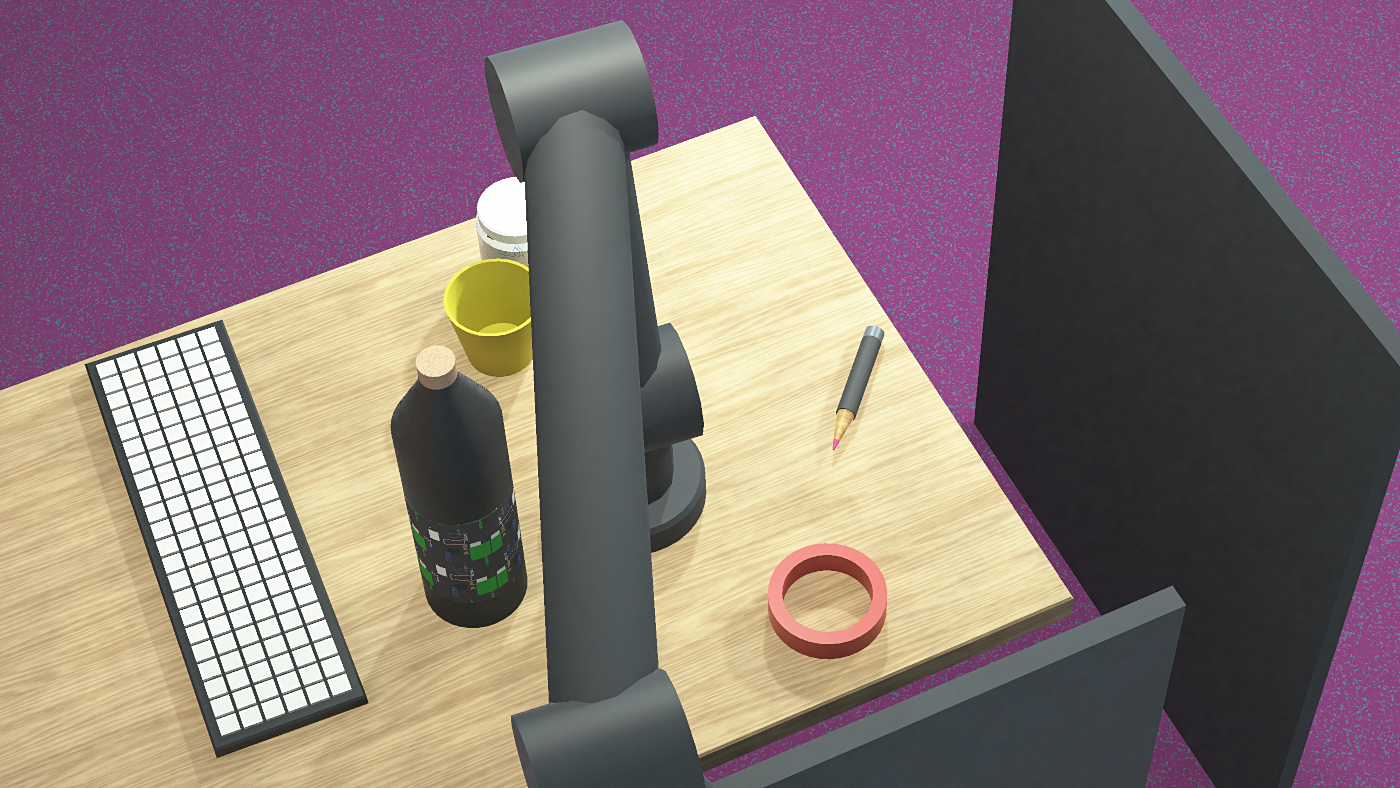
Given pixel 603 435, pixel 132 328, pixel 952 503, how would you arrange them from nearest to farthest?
1. pixel 603 435
2. pixel 952 503
3. pixel 132 328

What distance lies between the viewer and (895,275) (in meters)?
3.292

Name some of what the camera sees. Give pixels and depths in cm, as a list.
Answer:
- marker (857, 380): 229.6 cm
- bottle (459, 494): 201.8 cm

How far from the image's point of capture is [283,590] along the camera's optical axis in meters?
2.182

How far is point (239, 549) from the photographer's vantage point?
87.02 inches

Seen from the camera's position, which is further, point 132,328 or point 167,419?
point 132,328

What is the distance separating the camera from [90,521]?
225.1cm

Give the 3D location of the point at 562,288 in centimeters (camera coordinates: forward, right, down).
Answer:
(185.7, -9.9, -7.6)

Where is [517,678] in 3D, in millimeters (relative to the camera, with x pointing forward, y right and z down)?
(2143, -152, 236)

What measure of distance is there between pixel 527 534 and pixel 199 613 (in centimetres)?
28.5

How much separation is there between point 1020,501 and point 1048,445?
15.6 centimetres

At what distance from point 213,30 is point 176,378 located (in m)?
1.379

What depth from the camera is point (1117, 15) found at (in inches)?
93.32

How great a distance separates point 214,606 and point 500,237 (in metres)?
0.416

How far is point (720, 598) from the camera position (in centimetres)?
218.4

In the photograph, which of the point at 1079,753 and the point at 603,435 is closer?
the point at 603,435

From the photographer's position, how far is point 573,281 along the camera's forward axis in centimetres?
185.7

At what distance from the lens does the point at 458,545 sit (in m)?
2.073
